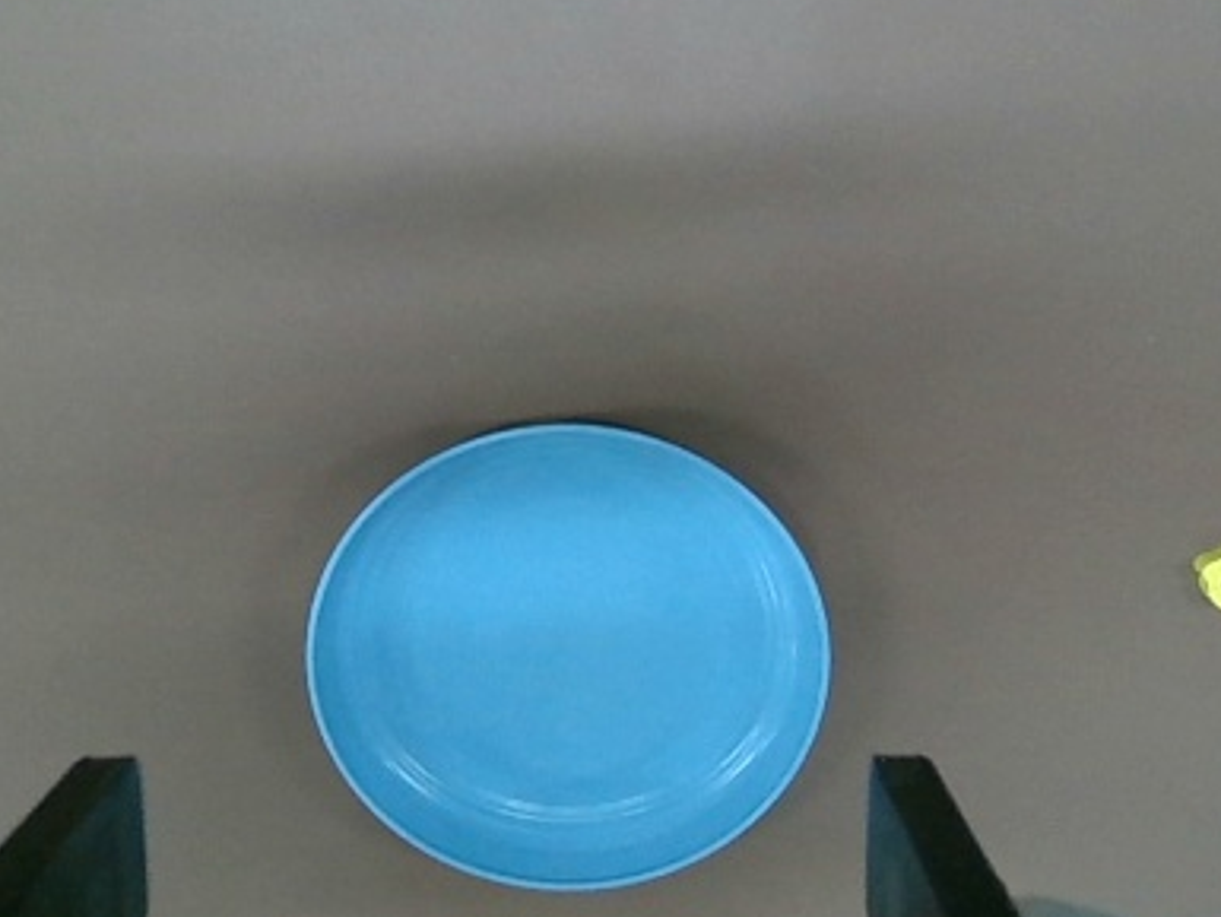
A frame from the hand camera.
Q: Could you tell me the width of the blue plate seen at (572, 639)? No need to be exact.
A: 20 centimeters
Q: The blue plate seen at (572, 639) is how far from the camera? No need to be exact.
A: 48 centimeters
